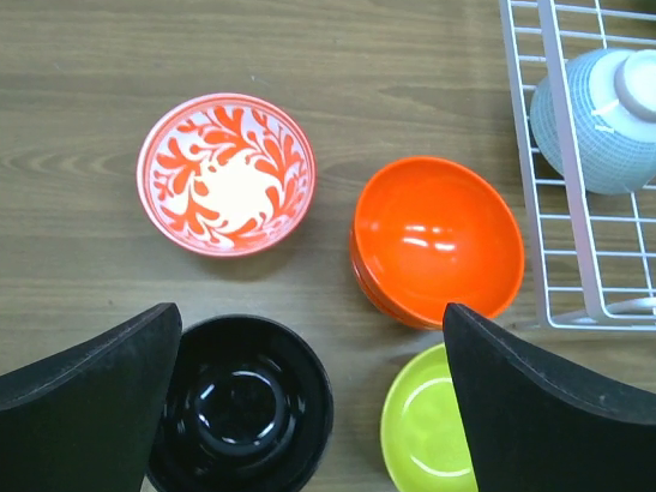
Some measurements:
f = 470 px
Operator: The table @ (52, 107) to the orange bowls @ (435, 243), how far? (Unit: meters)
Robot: 0.311
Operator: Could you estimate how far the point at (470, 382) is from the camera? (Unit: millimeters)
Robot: 122
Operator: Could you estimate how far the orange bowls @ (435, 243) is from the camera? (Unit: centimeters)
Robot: 31.8
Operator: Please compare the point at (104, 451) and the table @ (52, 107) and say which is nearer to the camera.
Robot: point at (104, 451)
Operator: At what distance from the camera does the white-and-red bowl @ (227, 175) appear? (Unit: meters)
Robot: 0.349
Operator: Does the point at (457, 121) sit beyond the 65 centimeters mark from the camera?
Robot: no
